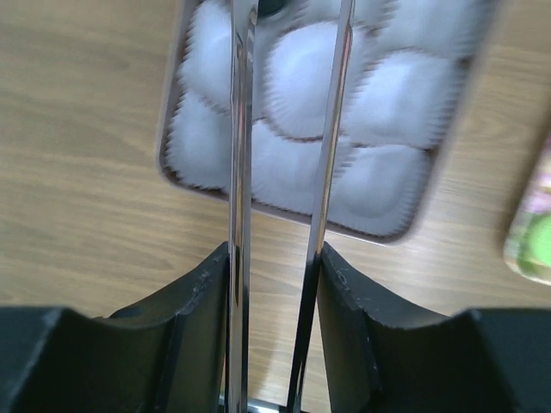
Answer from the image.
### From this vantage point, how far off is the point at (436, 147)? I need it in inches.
8.9 inches

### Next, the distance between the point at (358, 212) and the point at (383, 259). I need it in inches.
2.0 inches

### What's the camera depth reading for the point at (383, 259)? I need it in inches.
11.4 inches

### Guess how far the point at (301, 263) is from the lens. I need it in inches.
11.7 inches

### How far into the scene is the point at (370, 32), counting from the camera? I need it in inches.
8.7 inches

